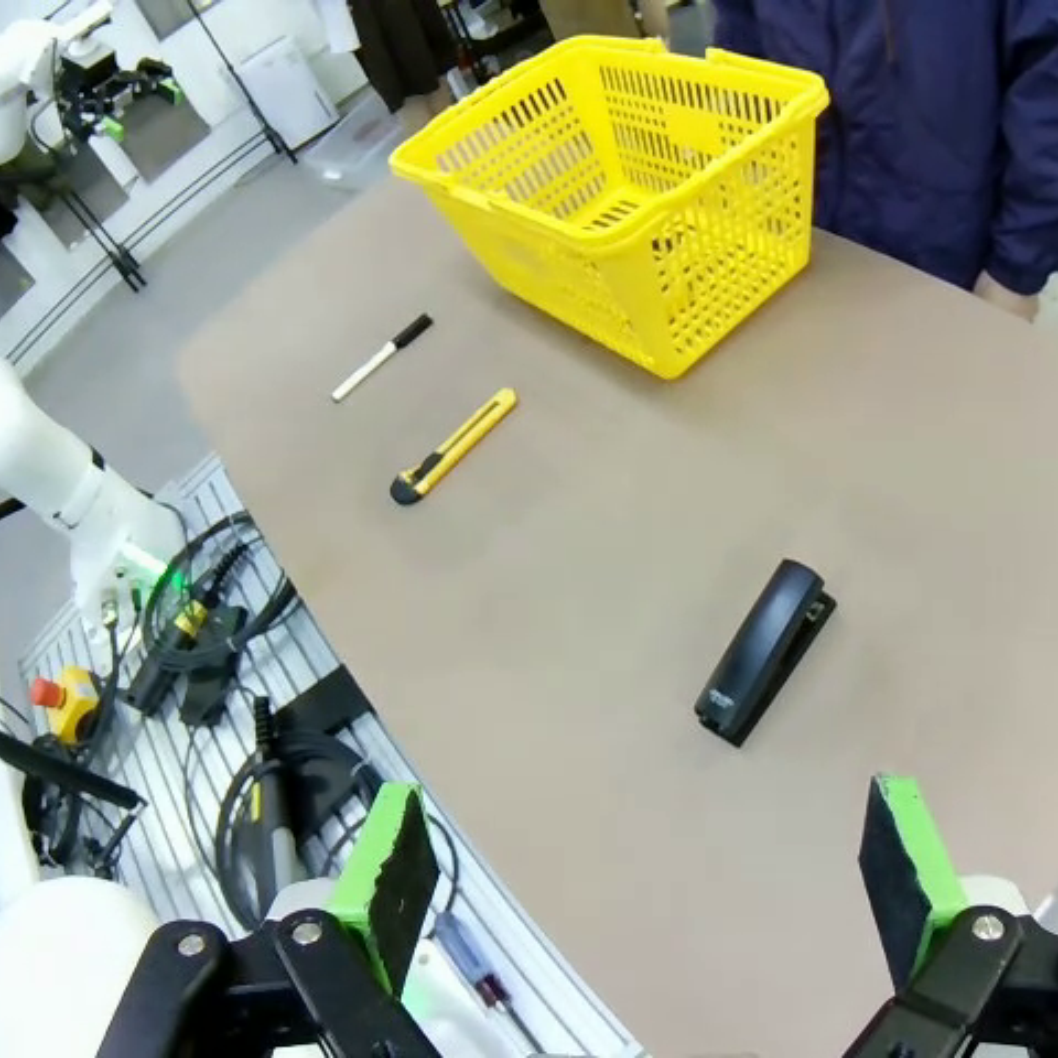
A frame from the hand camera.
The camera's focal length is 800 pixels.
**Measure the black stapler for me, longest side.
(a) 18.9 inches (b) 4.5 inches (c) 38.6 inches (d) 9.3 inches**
(b) 4.5 inches

